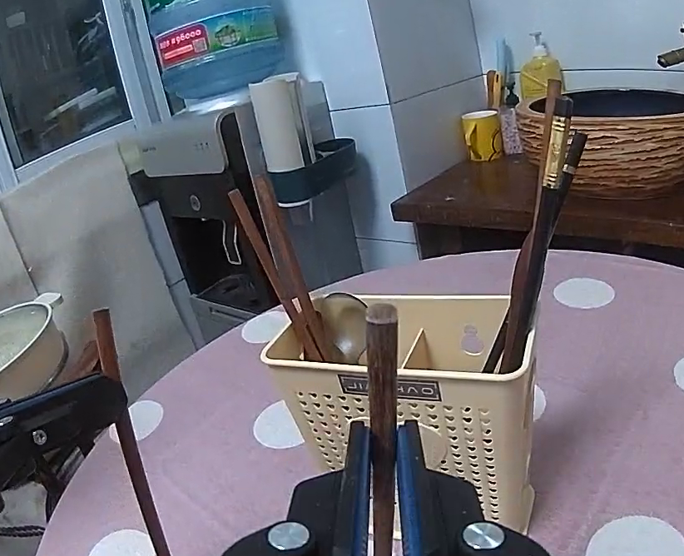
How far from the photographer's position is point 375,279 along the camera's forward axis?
2.243 ft

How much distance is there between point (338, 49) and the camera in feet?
3.143

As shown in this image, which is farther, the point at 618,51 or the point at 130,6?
the point at 130,6

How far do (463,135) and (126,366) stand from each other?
95.4 cm

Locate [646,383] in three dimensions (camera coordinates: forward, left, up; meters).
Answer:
(0.379, -0.261, -0.089)

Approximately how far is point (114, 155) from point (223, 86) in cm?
31.6

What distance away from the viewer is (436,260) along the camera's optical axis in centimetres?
69.4

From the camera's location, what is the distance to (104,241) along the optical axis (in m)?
1.050

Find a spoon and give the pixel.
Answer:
(344, 323)

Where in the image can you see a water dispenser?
(215, 161)

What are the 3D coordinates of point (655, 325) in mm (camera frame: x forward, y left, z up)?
(445, -314, -44)

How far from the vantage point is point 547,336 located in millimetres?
479

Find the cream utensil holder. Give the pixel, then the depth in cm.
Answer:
(457, 427), 24.0 cm

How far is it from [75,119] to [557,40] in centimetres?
111.6

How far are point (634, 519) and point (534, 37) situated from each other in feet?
3.467

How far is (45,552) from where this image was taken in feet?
1.170

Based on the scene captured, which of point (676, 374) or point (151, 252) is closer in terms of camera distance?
point (676, 374)

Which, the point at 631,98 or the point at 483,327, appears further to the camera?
the point at 631,98

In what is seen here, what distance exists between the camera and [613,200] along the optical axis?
0.741 m

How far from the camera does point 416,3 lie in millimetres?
968

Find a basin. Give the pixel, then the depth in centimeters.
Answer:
(631, 127), 64.7 centimeters
